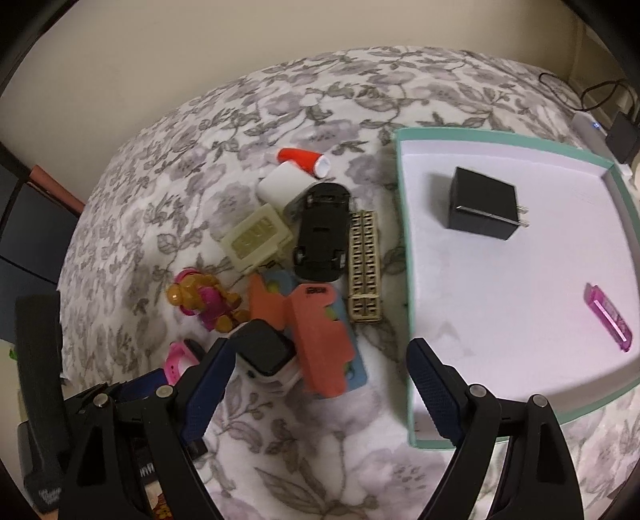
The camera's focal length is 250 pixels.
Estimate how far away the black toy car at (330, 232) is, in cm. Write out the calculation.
Physical size: about 3.4 cm
Edge pixels: (299, 229), (348, 234)
Size in the image = sqrt((348 - 299)^2 + (234 - 229)^2) = 49 px
Depth = focal length * physical size / size in the image = 250 * 3.4 / 49 = 17.3 cm
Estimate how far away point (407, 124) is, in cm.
21.0
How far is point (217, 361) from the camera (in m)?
0.090
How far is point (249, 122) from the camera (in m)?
0.287
